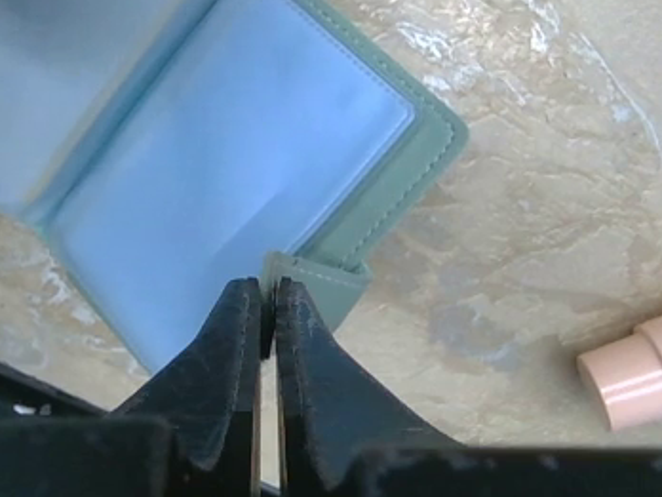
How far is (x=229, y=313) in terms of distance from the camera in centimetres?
12.2

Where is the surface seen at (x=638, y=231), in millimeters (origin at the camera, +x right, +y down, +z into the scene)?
(95, -6, 238)

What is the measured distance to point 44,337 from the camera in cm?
22.8

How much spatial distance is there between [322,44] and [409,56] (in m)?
0.046

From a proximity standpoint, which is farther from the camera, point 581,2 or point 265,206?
point 581,2

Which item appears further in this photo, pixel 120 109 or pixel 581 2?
pixel 581 2

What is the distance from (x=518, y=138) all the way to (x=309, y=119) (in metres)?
0.079

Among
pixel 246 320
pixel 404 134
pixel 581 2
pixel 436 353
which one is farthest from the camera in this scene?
pixel 436 353

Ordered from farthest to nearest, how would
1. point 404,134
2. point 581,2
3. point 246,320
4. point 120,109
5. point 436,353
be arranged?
1. point 436,353
2. point 581,2
3. point 120,109
4. point 404,134
5. point 246,320

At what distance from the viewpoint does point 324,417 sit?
83 mm

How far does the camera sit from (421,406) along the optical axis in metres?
0.252

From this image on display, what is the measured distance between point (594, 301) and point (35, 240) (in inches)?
6.87

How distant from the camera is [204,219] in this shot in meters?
0.178

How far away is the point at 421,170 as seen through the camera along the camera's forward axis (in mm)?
172

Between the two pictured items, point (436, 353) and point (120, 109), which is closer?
point (120, 109)

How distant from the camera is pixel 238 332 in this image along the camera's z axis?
11.1 cm

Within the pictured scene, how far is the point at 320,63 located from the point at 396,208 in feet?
0.123

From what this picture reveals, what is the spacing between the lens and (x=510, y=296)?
0.791 ft

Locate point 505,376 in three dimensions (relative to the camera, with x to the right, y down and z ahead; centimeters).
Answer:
(5.6, 4.1, 25.2)

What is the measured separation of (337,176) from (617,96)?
0.101 meters

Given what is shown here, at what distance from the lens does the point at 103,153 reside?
0.626 feet

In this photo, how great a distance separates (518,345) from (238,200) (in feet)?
0.385

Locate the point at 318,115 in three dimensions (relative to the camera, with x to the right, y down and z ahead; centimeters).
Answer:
(-0.3, -3.0, 17.0)
